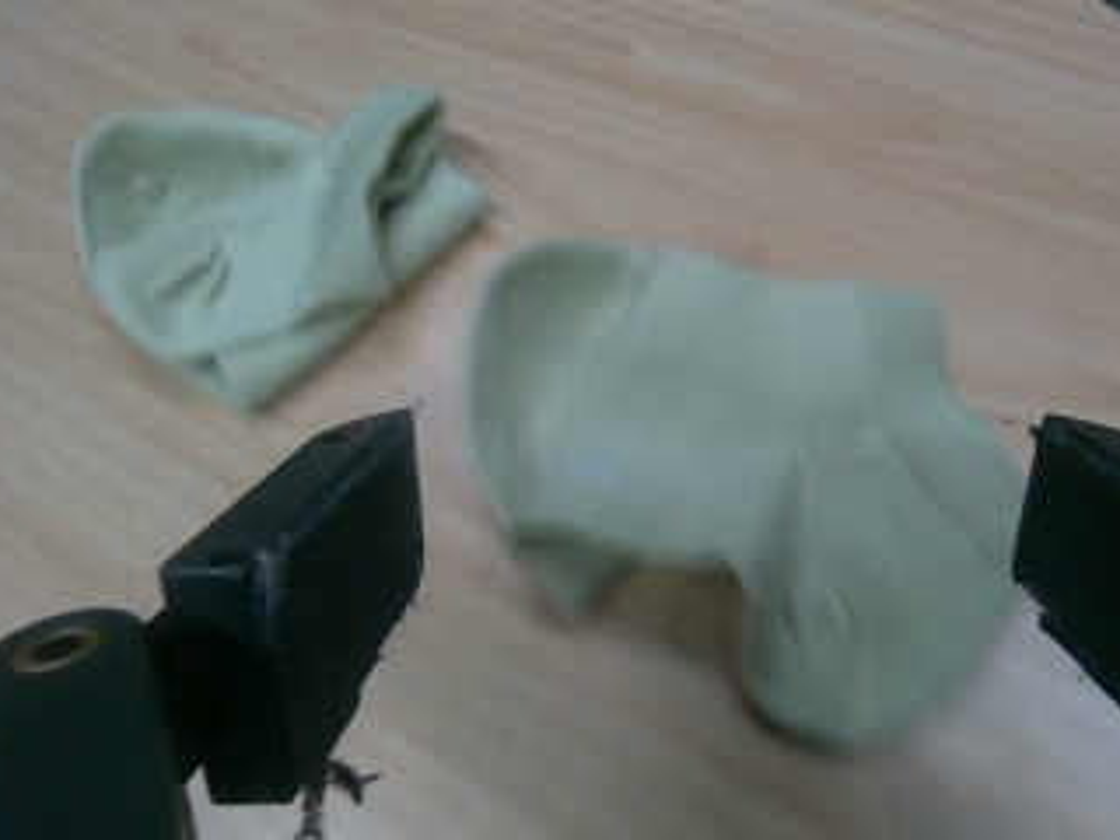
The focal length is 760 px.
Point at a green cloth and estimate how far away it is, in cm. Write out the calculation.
Pixel: (260, 225)
Edges: (87, 270), (457, 236)
Apparent span = √((457 - 87)² + (270 - 236)²) = 372 px
Actual span ≈ 8.9 cm
Depth = focal length × actual span / apparent span = 760 × 8.9 / 372 = 18.2 cm
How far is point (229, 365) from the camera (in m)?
0.176
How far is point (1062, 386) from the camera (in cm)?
17.3
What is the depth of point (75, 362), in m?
0.192
